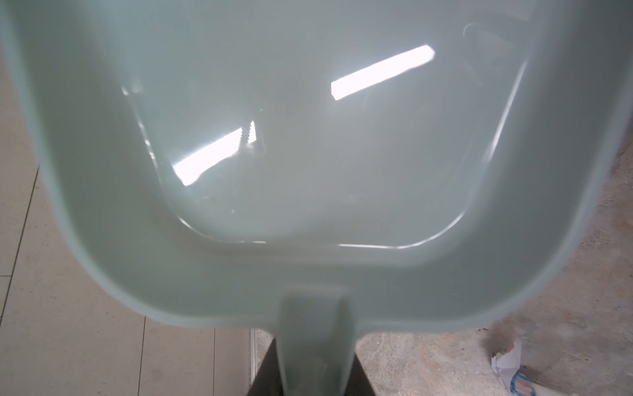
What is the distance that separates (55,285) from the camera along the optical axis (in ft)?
0.814

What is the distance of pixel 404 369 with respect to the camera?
29.1 centimetres

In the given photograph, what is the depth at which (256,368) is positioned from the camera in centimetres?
40.5

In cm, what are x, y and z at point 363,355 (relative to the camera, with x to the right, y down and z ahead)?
(8.1, 19.6, 31.6)

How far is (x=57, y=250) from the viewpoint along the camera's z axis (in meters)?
0.255

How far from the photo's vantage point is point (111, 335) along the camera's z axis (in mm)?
280

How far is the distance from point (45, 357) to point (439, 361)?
17.58 inches

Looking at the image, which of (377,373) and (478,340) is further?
(377,373)

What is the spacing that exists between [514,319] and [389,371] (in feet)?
0.528

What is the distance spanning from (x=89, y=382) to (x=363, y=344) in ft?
1.122

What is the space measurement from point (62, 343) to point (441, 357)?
443 mm

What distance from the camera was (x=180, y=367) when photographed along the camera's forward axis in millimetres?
344

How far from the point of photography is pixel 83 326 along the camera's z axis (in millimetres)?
261

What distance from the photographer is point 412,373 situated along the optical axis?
28.6cm

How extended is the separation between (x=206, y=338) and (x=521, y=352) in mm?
440

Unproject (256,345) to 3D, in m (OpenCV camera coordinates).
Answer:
(-0.093, 0.235, 0.409)

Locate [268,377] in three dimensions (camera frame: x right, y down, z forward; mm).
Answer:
(-12, 51, 72)

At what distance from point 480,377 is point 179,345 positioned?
16.23 inches

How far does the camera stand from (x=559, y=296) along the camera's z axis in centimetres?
23.9
